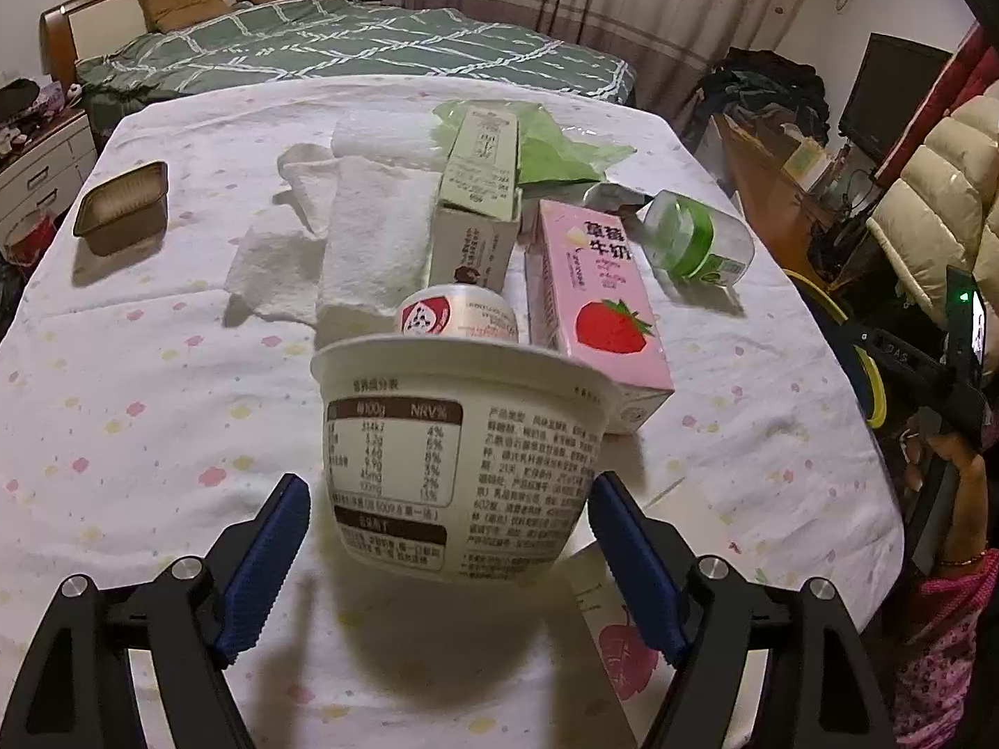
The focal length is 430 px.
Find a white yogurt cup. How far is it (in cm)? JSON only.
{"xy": [462, 457], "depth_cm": 8.7}
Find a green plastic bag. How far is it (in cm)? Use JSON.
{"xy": [553, 144], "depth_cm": 25.6}
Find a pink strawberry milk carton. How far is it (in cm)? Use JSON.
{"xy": [594, 290], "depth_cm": 18.2}
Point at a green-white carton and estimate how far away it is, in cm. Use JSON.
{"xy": [483, 193], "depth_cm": 15.5}
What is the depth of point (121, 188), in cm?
22.2
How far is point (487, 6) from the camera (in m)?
2.206
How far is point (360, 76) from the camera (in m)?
0.362
